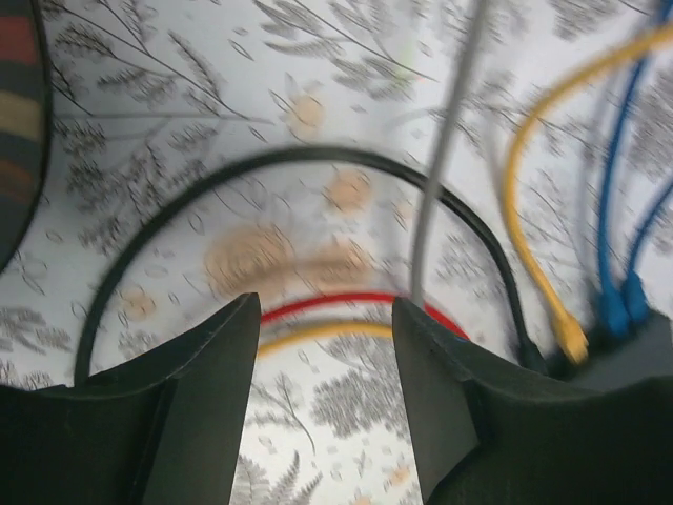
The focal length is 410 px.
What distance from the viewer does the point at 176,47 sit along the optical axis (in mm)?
148

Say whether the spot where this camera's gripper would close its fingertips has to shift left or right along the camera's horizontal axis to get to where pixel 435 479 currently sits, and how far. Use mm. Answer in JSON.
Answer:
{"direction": "right", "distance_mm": 25}

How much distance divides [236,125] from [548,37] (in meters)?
0.144

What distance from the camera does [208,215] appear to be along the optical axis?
0.175 metres

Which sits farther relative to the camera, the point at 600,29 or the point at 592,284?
the point at 592,284

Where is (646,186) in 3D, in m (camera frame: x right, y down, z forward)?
(0.181, -0.040, 0.232)

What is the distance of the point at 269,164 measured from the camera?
0.569 ft

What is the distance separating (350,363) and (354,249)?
6.8cm

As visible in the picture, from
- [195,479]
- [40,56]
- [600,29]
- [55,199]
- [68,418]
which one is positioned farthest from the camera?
[600,29]

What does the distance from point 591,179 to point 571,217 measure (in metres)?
0.022

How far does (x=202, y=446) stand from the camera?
0.086 meters

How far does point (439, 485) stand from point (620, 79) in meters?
0.214

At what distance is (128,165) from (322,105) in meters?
0.080

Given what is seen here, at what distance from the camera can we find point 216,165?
16.8 cm

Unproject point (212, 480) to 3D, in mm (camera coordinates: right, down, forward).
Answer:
(-26, 51, 93)

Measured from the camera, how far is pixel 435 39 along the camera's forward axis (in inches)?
6.71

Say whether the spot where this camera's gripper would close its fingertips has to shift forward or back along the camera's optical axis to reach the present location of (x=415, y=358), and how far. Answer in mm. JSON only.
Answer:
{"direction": "back", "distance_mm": 39}

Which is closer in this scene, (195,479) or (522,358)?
(195,479)

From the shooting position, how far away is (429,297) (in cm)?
22.3

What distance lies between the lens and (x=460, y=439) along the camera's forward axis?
7.4 cm

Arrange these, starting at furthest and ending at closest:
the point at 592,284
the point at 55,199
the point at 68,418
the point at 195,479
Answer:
the point at 592,284, the point at 55,199, the point at 195,479, the point at 68,418

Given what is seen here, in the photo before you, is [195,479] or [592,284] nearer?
[195,479]

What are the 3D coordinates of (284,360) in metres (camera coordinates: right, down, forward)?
(-0.023, 0.054, 0.215)

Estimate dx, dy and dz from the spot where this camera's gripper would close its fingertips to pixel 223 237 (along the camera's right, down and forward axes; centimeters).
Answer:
(-4.4, -2.6, 3.1)

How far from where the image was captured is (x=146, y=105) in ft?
0.502

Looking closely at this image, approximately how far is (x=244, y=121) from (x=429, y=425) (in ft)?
0.422

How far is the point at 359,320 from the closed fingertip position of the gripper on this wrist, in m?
0.071
